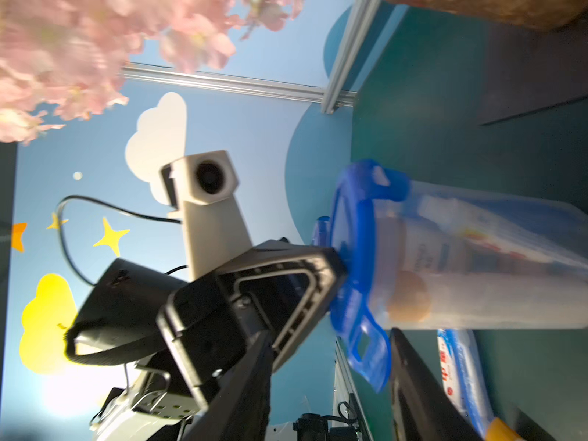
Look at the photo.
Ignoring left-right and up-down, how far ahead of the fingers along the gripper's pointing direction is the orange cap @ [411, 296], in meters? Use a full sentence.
Along the gripper's pointing direction, the orange cap @ [411, 296] lies ahead of the fingertips by 0.020 meters.
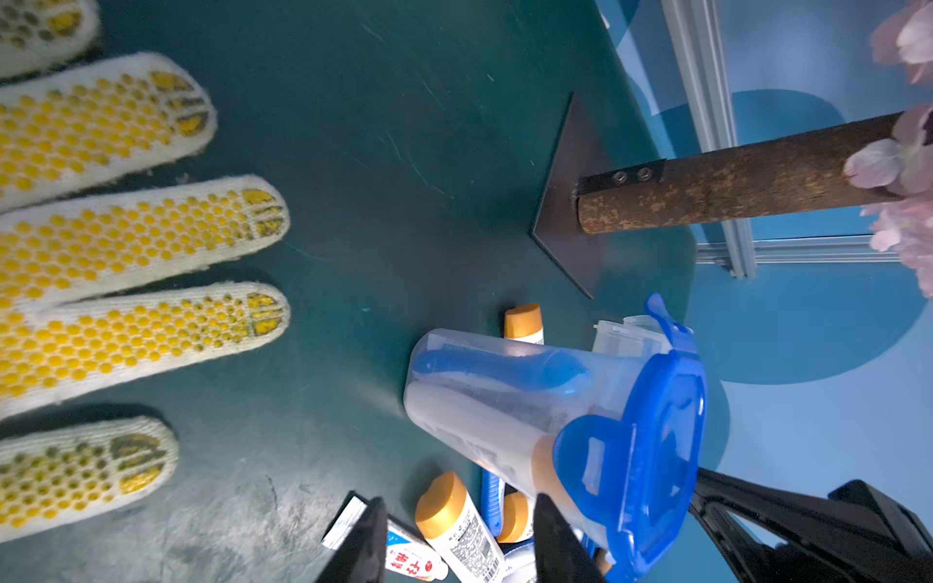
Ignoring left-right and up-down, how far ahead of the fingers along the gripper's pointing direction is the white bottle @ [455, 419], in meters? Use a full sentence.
Along the gripper's pointing direction, the white bottle @ [455, 419] lies ahead of the fingertips by 0.072 meters.
